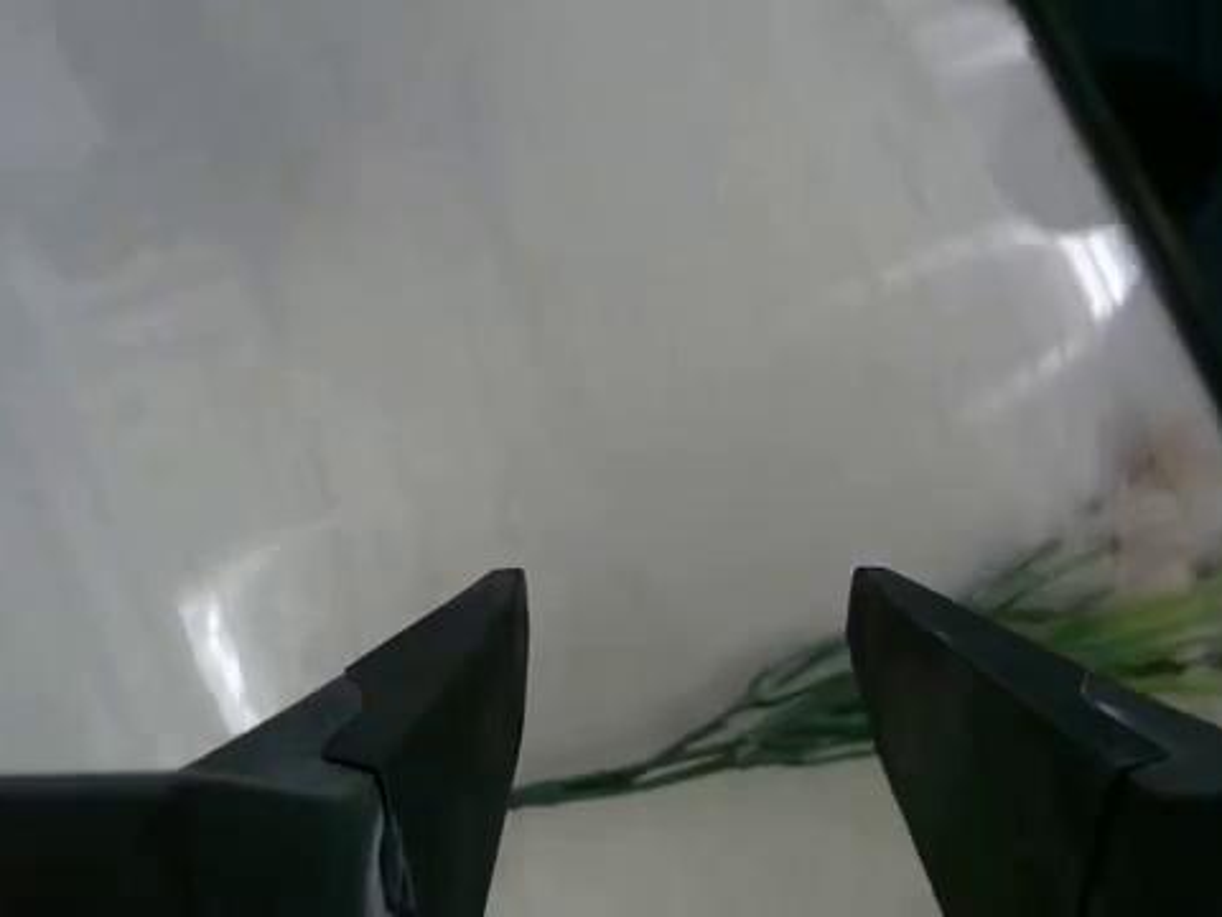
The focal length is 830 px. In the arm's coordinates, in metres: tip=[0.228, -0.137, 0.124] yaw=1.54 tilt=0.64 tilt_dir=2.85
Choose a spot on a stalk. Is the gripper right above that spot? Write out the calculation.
Stalk: at (810, 722)
Where the gripper would land: (559, 656)
Gap right in the picture ≈ 0.078 m
Gap up in the picture ≈ -0.019 m
Picture right, in the arm's axes = (cos(yaw), sin(yaw)) = (cos(1.54), sin(1.54)) = (0.031, 1.000)
Picture up, in the arm's axes = (-sin(yaw), cos(yaw)) = (-1.000, 0.031)
Move = gap right × picture right + gap up × picture up = 0.078 × (0.031, 1.000) + (-0.019) × (-1.000, 0.031) = (0.021, 0.077) m
Target = tip + move = (0.228, -0.137) + (0.021, 0.077) = (0.249, -0.060) m
Length of the move = √(0.021² + 0.077²) = 0.080 m
Lined up (within 0.02 m)? 0.080 ≥ 0.02, so no
